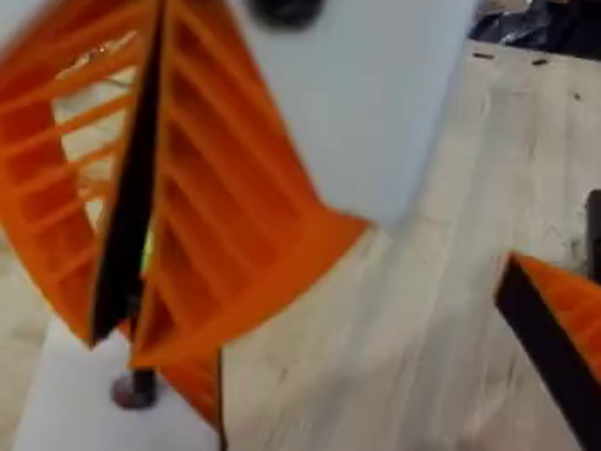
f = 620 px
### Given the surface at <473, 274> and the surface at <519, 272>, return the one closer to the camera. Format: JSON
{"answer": "surface at <519, 272>"}

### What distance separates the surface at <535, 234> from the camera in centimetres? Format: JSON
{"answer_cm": 53.1}

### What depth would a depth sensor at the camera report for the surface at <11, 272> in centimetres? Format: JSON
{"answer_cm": 41.5}

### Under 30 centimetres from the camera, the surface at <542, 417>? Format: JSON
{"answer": false}

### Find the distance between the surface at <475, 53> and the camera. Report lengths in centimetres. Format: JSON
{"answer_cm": 89.1}

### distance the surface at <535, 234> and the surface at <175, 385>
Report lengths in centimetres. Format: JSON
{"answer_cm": 45.4}

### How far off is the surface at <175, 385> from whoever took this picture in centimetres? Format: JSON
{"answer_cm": 13.0}

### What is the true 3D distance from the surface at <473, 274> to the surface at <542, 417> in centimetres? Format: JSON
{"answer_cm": 12.8}

